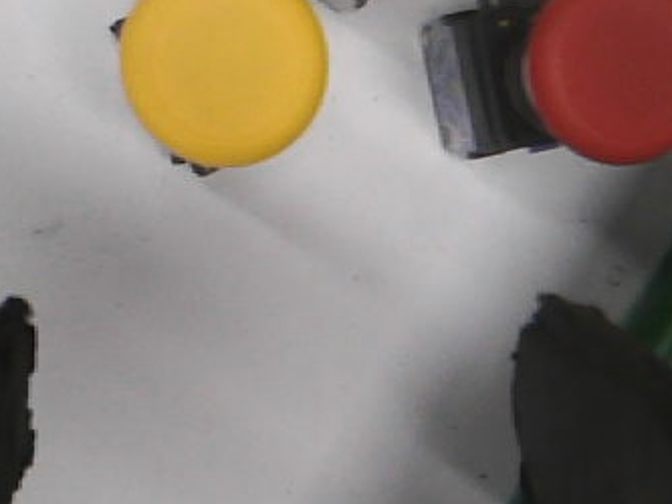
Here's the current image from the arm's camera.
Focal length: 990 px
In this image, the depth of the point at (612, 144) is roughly twenty centimetres.
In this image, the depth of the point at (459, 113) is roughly twenty-five centimetres.
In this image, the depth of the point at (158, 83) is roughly seventeen centimetres.
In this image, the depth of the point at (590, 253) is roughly twenty-eight centimetres.
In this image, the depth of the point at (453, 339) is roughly twenty-eight centimetres.
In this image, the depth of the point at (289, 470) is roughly twenty-seven centimetres.
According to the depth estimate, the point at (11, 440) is eleven centimetres from the camera.
